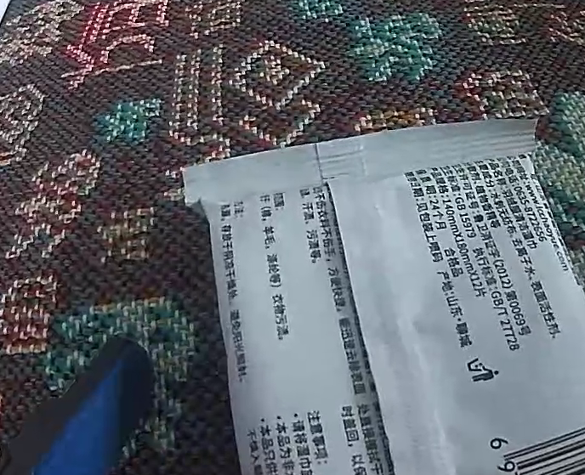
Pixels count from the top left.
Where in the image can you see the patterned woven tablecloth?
[363, 17]
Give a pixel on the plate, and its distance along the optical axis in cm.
This photo doesn't show any plate.
